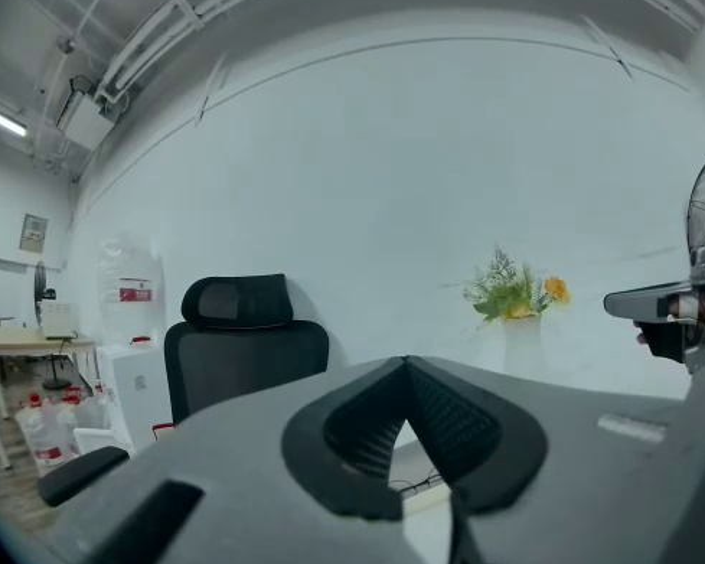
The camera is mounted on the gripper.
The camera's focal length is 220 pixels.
Query: Distance from camera: which is greater, pixel x=364, y=123 or pixel x=446, y=289?
Result: Pixel x=364, y=123.
Query: Is pixel x=222, y=357 at less than 150 cm from the camera? Yes or no?
Result: Yes.
Query: How far away does pixel x=265, y=75 sit from the point where this was shot (cm)?
Result: 83.5 cm.
Query: Camera distance of pixel x=228, y=270 (cm)?
Result: 79.3 cm.
Query: How far does pixel x=516, y=91 lie from the point of view of this shot (cm)?
Result: 47.2 cm.
Query: Tell me how far into the scene pixel x=232, y=208 sits, measured from the camera. In cm, please.
Result: 80.7 cm.
Query: distance pixel x=228, y=270 and pixel x=446, y=289
In cm, please.
Result: 76.0 cm.
Query: Pixel x=364, y=123 is how far from pixel x=222, y=357 (cm)?
Result: 87.9 cm.
